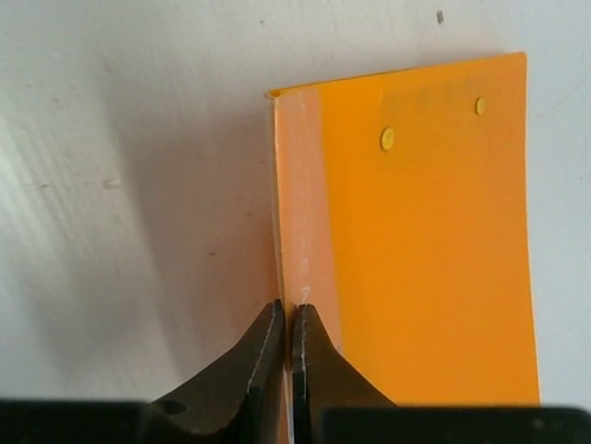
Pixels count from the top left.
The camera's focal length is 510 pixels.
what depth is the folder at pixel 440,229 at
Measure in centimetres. Looks like 27.4 cm.
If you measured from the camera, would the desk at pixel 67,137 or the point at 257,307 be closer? The closer one is the desk at pixel 67,137.
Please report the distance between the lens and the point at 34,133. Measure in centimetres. 16.7 cm or so.
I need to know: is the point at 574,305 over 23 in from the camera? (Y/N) N
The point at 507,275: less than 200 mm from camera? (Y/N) N
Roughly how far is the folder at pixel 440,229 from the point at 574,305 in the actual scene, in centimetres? That's roughly 18.0 cm.
